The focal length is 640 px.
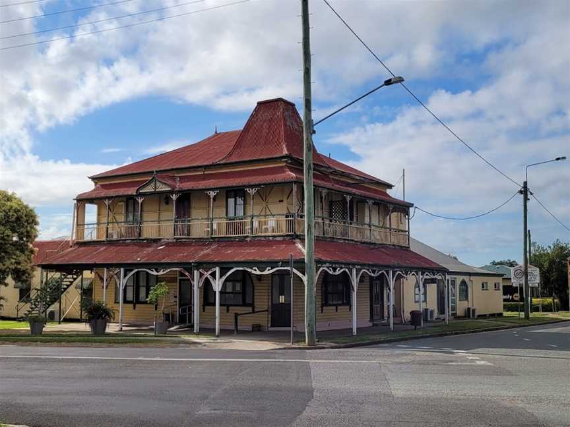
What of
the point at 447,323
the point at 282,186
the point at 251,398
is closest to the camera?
the point at 251,398

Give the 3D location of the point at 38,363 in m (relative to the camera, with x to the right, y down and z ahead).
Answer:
(-5.79, 3.52, 15.12)

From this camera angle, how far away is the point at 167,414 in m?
9.23

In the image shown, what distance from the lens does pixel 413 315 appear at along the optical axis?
28281 millimetres

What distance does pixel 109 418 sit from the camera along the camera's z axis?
895 centimetres

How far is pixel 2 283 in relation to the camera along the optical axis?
89.2 ft

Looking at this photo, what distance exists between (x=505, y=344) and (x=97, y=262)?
16271 millimetres

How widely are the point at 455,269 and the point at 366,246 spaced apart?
12672 millimetres

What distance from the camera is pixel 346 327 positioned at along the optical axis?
1127 inches

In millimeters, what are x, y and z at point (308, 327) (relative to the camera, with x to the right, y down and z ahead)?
(735, 3571, 20203)

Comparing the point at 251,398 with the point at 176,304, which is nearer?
the point at 251,398

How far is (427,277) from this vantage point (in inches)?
1227

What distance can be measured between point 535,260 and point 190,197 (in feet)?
159

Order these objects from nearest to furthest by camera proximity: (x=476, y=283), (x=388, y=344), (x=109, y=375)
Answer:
(x=109, y=375) → (x=388, y=344) → (x=476, y=283)

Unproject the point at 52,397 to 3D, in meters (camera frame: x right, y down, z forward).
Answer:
(-3.82, 3.02, 10.58)

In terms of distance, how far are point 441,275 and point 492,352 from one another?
44.9ft

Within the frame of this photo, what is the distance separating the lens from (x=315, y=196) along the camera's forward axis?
28.9m

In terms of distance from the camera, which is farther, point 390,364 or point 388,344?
point 388,344

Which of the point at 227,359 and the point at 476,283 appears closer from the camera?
the point at 227,359

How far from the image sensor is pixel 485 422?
29.1 ft

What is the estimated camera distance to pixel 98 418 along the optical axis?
8.96 meters

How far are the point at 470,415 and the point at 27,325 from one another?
2539 cm

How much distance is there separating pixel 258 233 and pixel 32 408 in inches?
684
